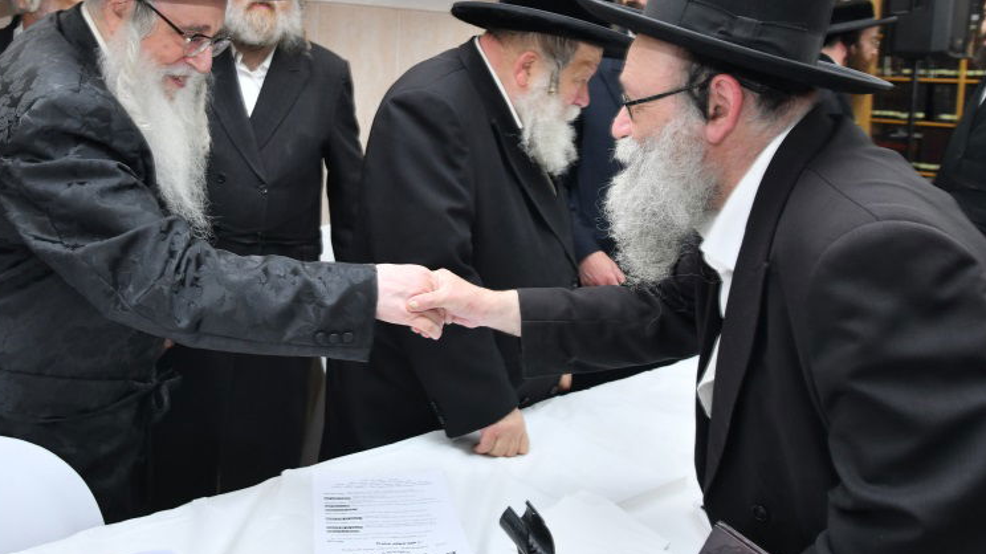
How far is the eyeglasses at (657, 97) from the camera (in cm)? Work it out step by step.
Edges: (619, 105), (702, 85)
True size ≈ 9.8 cm
Size in the image = √((702 − 619)² + (105 − 85)²) = 85 px
Focal length ≈ 900 px
Depth = focal length × true size / size in the image = 900 × 9.8 / 85 = 103.8 cm
